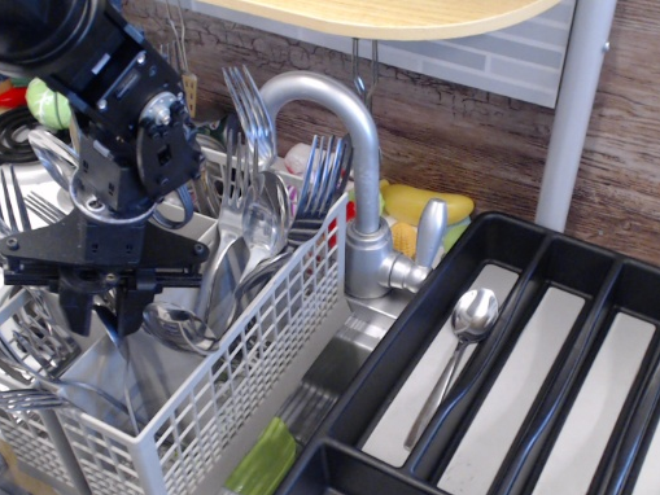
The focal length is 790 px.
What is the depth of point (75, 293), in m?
0.410
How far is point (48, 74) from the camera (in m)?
0.246
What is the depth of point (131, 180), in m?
0.349
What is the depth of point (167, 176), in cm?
35.7
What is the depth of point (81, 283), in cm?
41.1
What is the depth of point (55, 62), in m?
0.242
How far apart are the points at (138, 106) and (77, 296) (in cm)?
14.4
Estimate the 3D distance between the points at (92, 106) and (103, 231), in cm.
10.2
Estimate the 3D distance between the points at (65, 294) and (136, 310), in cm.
4.0
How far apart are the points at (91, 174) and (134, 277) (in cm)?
8.0
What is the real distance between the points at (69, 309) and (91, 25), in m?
0.210
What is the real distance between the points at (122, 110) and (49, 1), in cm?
6.5
